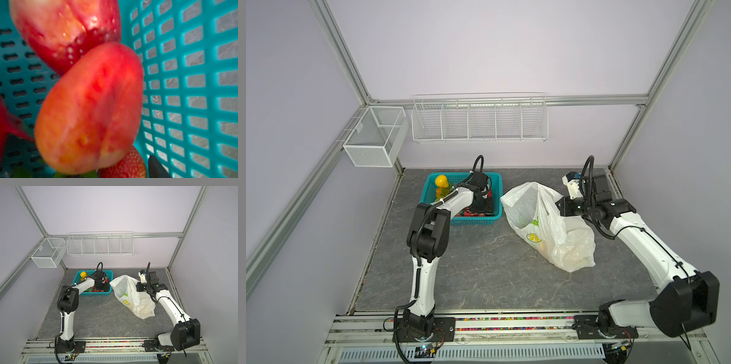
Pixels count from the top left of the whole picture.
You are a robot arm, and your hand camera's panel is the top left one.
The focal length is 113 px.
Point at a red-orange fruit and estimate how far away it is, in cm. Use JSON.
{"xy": [90, 107], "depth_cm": 4.9}
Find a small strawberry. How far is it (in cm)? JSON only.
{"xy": [123, 175], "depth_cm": 7.5}
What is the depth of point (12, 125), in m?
0.068
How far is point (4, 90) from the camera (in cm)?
9.0
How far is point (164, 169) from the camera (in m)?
0.076
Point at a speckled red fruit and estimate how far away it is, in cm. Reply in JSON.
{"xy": [64, 31], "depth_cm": 5.5}
